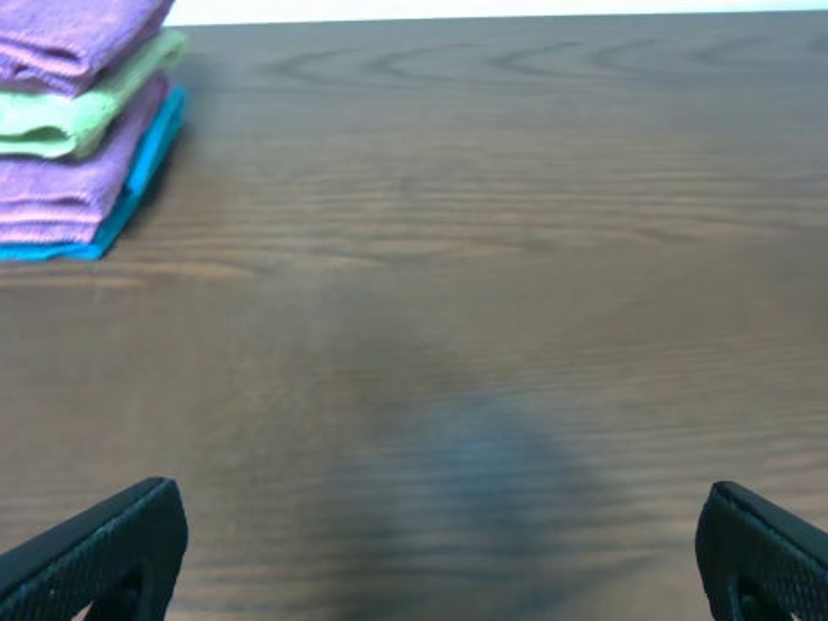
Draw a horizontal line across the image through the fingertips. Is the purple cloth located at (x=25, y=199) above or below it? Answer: Above.
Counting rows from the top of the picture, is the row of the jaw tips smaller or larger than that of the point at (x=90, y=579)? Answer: Smaller.
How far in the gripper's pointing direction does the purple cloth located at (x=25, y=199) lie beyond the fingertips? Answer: Roughly 8.7 inches.
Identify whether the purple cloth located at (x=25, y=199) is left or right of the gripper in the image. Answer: Left.
